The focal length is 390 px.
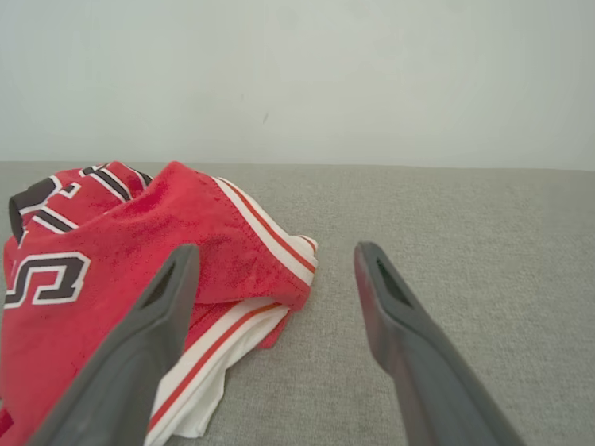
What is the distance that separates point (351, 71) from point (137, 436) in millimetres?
568

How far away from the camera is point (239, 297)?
0.677 ft

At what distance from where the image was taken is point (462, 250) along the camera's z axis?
0.305 metres

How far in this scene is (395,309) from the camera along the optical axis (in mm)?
85

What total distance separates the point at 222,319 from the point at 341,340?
0.251 ft

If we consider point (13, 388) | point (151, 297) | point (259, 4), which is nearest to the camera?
point (151, 297)

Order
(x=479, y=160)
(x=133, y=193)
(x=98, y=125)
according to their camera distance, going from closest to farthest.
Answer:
(x=133, y=193)
(x=479, y=160)
(x=98, y=125)

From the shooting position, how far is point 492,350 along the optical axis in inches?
9.02

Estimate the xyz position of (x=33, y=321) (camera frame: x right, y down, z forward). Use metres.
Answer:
(-0.117, 0.044, 0.165)

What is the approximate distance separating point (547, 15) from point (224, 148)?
483mm

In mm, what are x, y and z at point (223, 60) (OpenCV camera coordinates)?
(-109, -239, 583)

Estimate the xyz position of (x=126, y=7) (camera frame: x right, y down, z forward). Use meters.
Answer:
(-0.244, -0.309, 0.562)

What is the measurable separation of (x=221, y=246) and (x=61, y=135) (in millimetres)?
648

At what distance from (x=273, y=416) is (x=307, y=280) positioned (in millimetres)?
78

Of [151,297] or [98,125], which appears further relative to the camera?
[98,125]

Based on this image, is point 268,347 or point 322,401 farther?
point 268,347

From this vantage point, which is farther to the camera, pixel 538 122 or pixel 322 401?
pixel 538 122

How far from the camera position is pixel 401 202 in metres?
0.371

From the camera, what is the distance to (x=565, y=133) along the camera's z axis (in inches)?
22.21

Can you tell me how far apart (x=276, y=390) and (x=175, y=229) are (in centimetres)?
10.8

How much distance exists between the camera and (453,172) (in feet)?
1.415

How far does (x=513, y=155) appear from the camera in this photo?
591 mm

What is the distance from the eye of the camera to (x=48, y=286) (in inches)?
6.60
